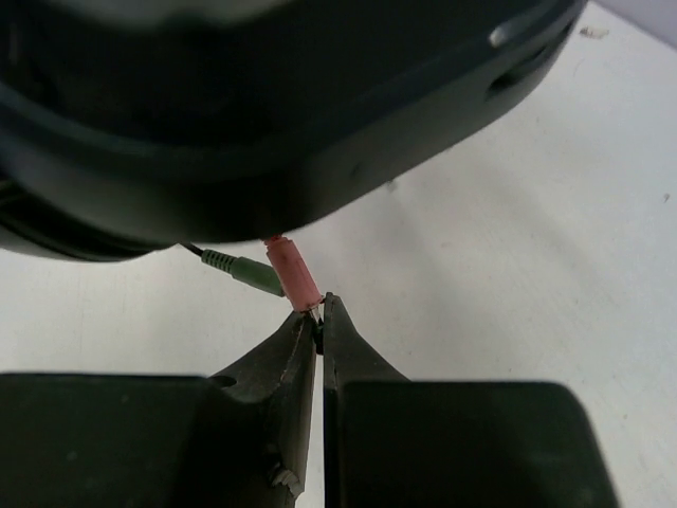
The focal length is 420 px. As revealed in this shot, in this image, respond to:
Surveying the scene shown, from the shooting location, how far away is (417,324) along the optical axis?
26.4 centimetres

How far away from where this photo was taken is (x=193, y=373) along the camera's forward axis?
25.3 cm

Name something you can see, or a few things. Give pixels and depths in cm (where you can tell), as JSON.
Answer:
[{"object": "pink plug", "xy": [294, 273], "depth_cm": 13.1}, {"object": "dark round earcup", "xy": [263, 118]}]

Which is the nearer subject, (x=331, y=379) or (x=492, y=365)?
(x=331, y=379)

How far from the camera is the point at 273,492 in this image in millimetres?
63

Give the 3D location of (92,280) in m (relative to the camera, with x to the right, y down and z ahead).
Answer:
(-0.180, 0.015, 0.301)

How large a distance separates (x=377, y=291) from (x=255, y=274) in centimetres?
14.9

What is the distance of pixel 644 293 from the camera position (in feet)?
0.877

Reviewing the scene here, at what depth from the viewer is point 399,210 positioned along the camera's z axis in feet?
1.067

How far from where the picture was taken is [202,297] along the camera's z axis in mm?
286

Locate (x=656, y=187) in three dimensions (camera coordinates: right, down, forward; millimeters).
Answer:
(251, -57, 324)

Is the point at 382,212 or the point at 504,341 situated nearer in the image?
the point at 504,341

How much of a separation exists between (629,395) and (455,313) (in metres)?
0.104

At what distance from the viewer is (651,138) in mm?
359

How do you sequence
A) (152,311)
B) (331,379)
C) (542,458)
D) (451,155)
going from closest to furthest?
(542,458), (331,379), (152,311), (451,155)

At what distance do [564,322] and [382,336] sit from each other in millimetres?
115

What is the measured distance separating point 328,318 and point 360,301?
15.8 cm

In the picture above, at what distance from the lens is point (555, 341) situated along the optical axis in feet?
0.825
